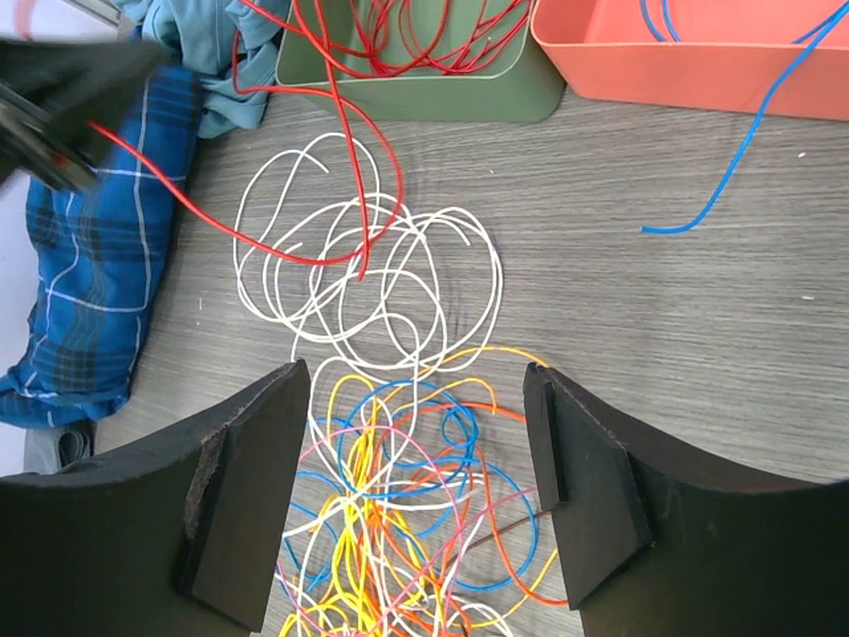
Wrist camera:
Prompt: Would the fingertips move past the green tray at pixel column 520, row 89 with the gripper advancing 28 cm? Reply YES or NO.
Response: YES.

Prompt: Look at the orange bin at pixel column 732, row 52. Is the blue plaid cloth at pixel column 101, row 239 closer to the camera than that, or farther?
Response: farther

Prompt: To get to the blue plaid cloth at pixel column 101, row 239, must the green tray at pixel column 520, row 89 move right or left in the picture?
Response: left

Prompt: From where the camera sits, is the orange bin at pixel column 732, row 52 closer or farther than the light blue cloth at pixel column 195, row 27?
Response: closer

